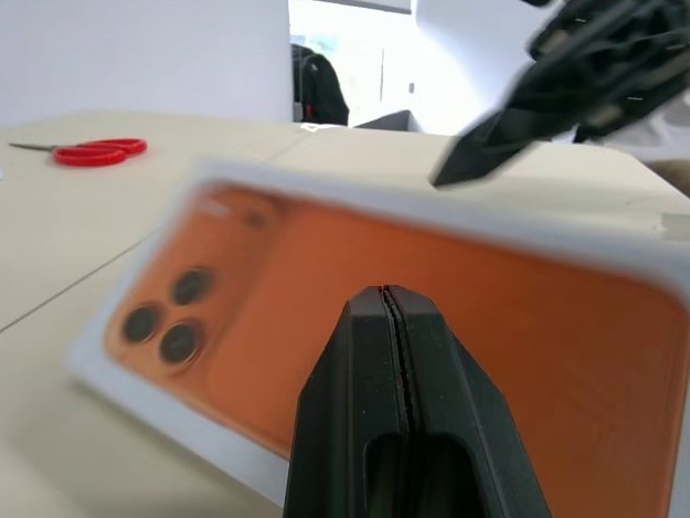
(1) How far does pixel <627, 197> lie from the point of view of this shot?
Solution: That's 42.3 cm.
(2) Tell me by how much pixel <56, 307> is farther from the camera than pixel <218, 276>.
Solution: About 6.8 cm further away.
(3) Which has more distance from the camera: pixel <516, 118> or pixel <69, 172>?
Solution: Pixel <69, 172>, it's more distant.
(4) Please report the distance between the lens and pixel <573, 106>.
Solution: 16.8 cm from the camera.
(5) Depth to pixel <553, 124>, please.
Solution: Depth: 17.0 cm.
